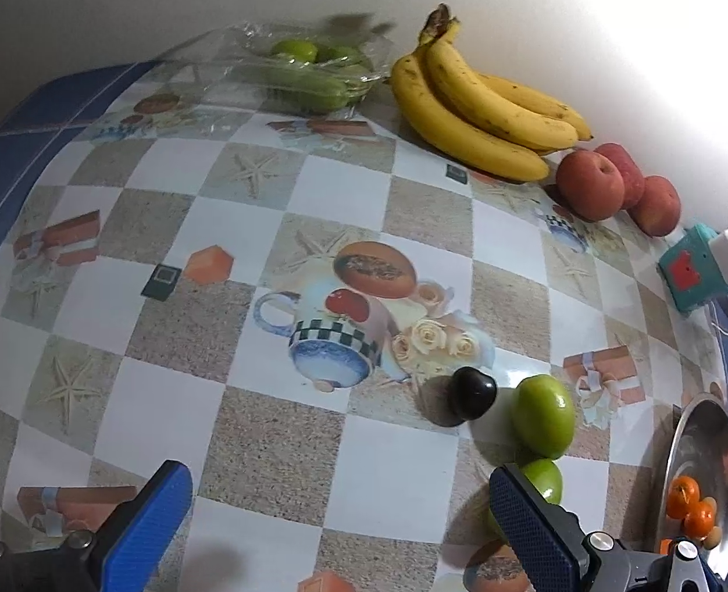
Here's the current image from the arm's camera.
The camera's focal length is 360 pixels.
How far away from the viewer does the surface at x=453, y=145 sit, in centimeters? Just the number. 29.2
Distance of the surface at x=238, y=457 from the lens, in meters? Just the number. 0.161
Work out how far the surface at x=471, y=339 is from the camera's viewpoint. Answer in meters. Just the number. 0.220
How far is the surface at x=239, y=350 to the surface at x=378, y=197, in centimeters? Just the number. 15.0
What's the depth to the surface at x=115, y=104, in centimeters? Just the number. 29.1
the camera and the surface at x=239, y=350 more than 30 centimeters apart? no
